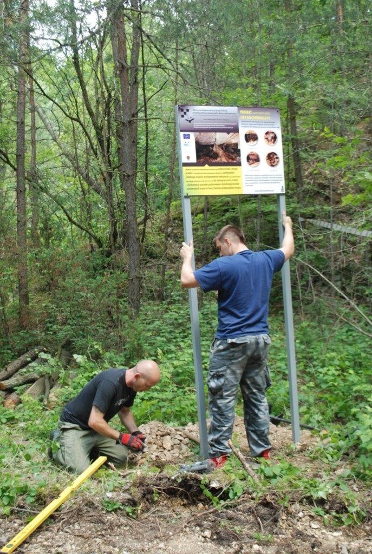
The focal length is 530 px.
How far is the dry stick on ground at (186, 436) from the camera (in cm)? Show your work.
Opposite edges: (173, 427), (199, 443)
Physical size ≈ 29.8 cm
Size in pixels = √((199 - 173)² + (443 - 427)²) = 31 px
Depth = focal length × physical size / size in pixels = 530 × 29.8 / 31 = 509.5 cm
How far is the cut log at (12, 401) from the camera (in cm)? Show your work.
Opposite edges: (4, 407), (18, 395)
Physical size ≈ 27.2 cm
Size in pixels = √((18 - 4)² + (407 - 395)²) = 18 px
Depth = focal length × physical size / size in pixels = 530 × 27.2 / 18 = 800.9 cm
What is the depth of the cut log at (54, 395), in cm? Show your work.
Opposite edges: (56, 383), (51, 407)
Physical size ≈ 34.2 cm
Size in pixels = √((56 - 51)² + (407 - 383)²) = 25 px
Depth = focal length × physical size / size in pixels = 530 × 34.2 / 25 = 725.0 cm
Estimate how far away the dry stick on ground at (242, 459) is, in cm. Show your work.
Opposite edges: (228, 441), (258, 482)
Physical size ≈ 39.5 cm
Size in pixels = √((258 - 228)² + (482 - 441)²) = 51 px
Depth = focal length × physical size / size in pixels = 530 × 39.5 / 51 = 410.5 cm
